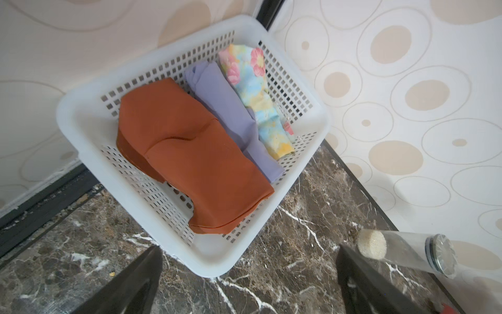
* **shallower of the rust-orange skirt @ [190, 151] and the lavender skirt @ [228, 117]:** rust-orange skirt
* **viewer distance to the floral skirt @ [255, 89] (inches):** 13
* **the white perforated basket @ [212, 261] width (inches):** 14
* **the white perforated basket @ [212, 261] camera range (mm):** 213
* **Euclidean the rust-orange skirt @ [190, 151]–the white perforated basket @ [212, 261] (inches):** 5
